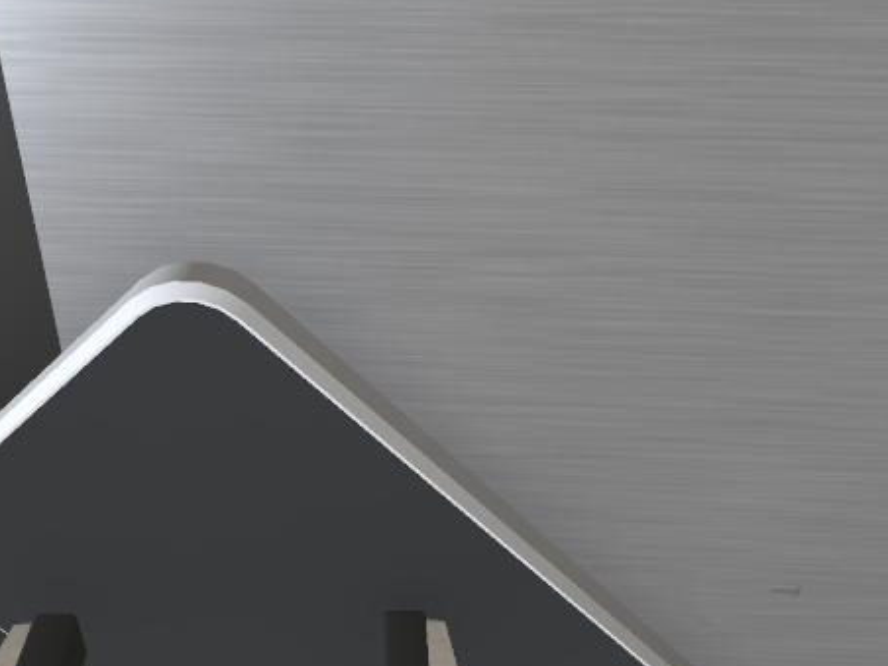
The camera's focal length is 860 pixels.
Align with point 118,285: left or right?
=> Left
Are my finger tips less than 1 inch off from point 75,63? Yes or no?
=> No
